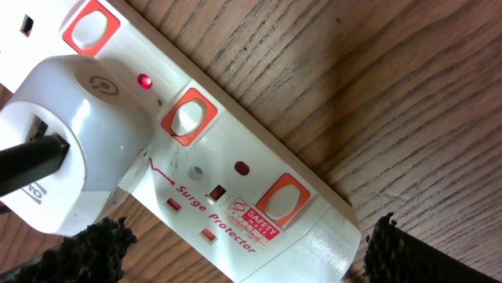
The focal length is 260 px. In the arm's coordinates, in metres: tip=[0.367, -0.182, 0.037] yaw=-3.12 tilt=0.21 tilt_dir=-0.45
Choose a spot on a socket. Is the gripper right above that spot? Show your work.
Socket: at (236, 181)
Spot straight below the gripper: (256, 204)
Error right in the picture ≈ -0.010 m
Error up in the picture ≈ 0.010 m
Picture right, in the arm's axes = (cos(yaw), sin(yaw)) = (cos(-3.12), sin(-3.12)) = (-1.000, -0.022)
Picture up, in the arm's axes = (-sin(yaw), cos(yaw)) = (0.022, -1.000)
Move = error right * picture right + error up * picture up = -0.010 * (-1.000, -0.022) + 0.010 * (0.022, -1.000) = (0.010, -0.010) m
Target = tip + move = (0.367, -0.182) + (0.010, -0.010) = (0.377, -0.192) m
Distance to move = sqrt(0.010^2 + (-0.010)^2) = 0.014 m
Lined up (within 0.02 m)? 0.014 < 0.02, so yes
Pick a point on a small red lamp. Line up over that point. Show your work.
Small red lamp: at (145, 81)
Spot straight below the gripper: (256, 204)
Error right in the picture ≈ -0.049 m
Error up in the picture ≈ 0.052 m
Picture right, in the arm's axes = (cos(yaw), sin(yaw)) = (cos(-3.12), sin(-3.12)) = (-1.000, -0.022)
Picture up, in the arm's axes = (-sin(yaw), cos(yaw)) = (0.022, -1.000)
Move = error right * picture right + error up * picture up = -0.049 * (-1.000, -0.022) + 0.052 * (0.022, -1.000) = (0.050, -0.051) m
Target = tip + move = (0.367, -0.182) + (0.050, -0.051) = (0.417, -0.233) m
Distance to move = sqrt(0.050^2 + (-0.051)^2) = 0.071 m
Already lined up (within 0.02 m)? 0.071 >= 0.02, so no
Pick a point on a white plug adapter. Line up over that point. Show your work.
White plug adapter: at (71, 149)
Spot straight below the gripper: (256, 204)
Error right in the picture ≈ -0.054 m
Error up in the picture ≈ 0.034 m
Picture right, in the arm's axes = (cos(yaw), sin(yaw)) = (cos(-3.12), sin(-3.12)) = (-1.000, -0.022)
Picture up, in the arm's axes = (-sin(yaw), cos(yaw)) = (0.022, -1.000)
Move = error right * picture right + error up * picture up = -0.054 * (-1.000, -0.022) + 0.034 * (0.022, -1.000) = (0.055, -0.033) m
Target = tip + move = (0.367, -0.182) + (0.055, -0.033) = (0.422, -0.215) m
Distance to move = sqrt(0.055^2 + (-0.033)^2) = 0.064 m
Already lined up (within 0.02 m)? 0.064 >= 0.02, so no
